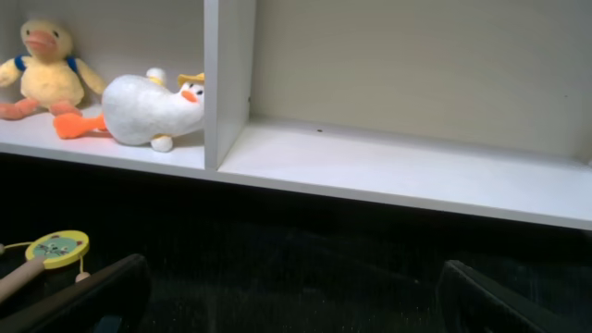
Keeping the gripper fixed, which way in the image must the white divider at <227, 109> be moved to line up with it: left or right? right
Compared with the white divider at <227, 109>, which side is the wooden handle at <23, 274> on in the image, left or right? left
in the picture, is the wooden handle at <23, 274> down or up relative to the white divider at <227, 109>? down
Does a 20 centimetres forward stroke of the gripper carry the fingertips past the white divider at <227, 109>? nope
